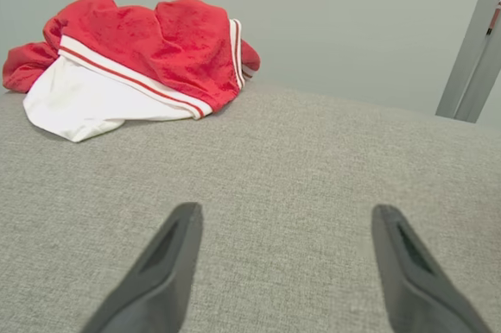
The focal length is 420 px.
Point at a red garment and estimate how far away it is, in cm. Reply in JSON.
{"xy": [175, 43], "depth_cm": 39.2}
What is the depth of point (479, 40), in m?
0.67
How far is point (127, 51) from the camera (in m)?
0.38
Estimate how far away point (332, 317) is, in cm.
21.4
